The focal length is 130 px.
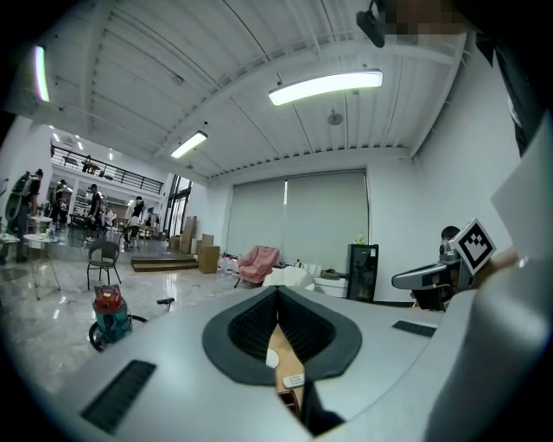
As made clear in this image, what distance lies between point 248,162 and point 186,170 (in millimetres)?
1964

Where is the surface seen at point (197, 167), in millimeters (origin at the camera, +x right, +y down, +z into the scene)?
(-2201, -1585, 3272)

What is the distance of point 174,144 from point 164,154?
61.5cm

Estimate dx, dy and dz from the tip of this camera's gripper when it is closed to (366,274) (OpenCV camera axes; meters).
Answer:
(1.241, 0.663, 1.366)

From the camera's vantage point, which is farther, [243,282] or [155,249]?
[155,249]

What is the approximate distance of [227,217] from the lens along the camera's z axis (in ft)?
11.857

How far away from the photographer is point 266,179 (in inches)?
130.79

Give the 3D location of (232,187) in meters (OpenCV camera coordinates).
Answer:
(-1.272, -1.038, 3.764)

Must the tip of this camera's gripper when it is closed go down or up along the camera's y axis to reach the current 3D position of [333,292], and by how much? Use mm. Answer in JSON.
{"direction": "down", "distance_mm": 1199}

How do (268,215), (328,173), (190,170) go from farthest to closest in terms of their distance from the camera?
(190,170) → (268,215) → (328,173)

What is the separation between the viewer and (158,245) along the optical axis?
4.023 metres

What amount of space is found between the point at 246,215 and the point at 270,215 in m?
0.703

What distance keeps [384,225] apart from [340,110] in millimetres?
1969

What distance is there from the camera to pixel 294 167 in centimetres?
269.9

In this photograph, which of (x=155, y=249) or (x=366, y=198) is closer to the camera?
(x=366, y=198)

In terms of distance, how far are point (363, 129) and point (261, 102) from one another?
1673mm

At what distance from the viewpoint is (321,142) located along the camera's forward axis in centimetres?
219.9

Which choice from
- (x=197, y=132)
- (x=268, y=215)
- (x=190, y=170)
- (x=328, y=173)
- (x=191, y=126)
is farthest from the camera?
(x=190, y=170)

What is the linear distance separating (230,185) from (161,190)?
507.7cm

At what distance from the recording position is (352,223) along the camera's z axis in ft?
7.396

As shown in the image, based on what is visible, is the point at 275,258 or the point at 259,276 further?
the point at 275,258

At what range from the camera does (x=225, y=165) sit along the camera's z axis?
3225 mm

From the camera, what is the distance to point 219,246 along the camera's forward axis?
128.13 inches

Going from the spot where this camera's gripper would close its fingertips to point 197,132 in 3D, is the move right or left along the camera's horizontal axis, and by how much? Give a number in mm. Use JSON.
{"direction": "left", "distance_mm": 1206}

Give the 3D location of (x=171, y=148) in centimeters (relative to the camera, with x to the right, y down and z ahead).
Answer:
(-230.6, -166.9, 224.8)

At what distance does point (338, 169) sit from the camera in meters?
2.523

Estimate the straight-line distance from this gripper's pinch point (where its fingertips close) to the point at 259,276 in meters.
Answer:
2.311
